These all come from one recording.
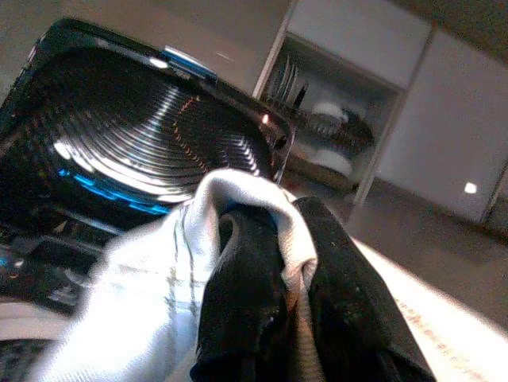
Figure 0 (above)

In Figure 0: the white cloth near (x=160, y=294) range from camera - 8.9 cm
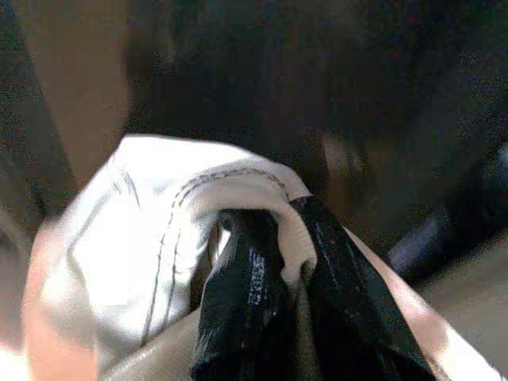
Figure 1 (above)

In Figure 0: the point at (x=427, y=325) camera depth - 7.9 cm
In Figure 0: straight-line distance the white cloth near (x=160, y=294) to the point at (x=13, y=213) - 54.2 cm
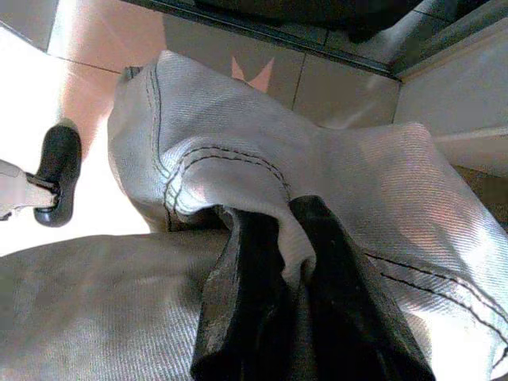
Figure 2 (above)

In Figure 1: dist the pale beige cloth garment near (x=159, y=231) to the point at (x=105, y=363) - 3.9 cm
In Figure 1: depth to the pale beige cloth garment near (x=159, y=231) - 8.5 cm
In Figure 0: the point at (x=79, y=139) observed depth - 53.7 cm
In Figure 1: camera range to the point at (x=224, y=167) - 8.6 cm
